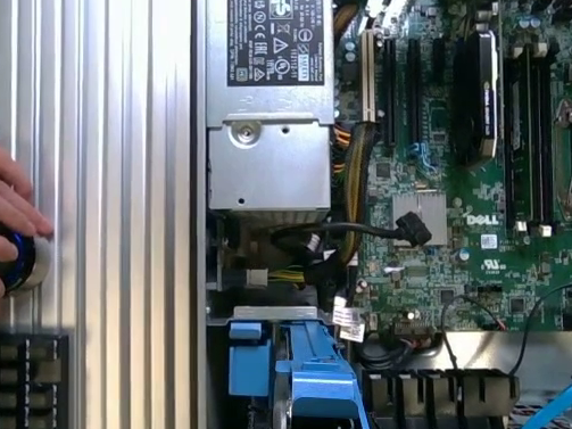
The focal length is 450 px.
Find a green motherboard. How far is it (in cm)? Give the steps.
Location: (482, 256)
Opposite edges: (498, 6), (498, 315)
Size in the image = 315 - 6 = 309 px
True size ≈ 23.4 cm
Distance from the camera = focal length * true size / size in the image = 450 * 23.4 / 309 = 34.1 cm
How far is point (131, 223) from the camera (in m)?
0.40
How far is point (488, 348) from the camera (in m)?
0.39
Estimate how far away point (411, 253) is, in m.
0.38
